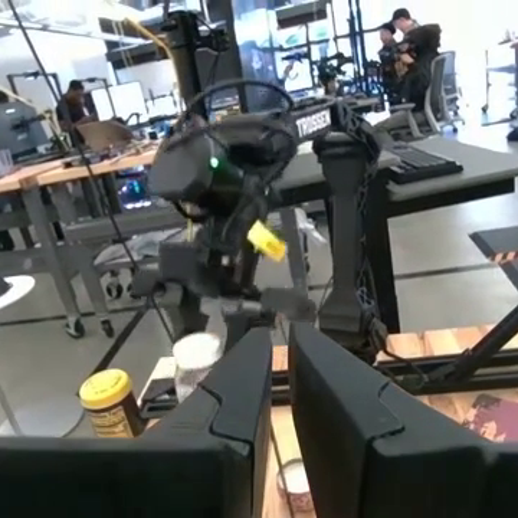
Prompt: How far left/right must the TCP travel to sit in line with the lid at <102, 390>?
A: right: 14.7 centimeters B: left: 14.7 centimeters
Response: B: left: 14.7 centimeters

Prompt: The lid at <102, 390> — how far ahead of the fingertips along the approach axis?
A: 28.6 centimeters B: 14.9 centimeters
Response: A: 28.6 centimeters

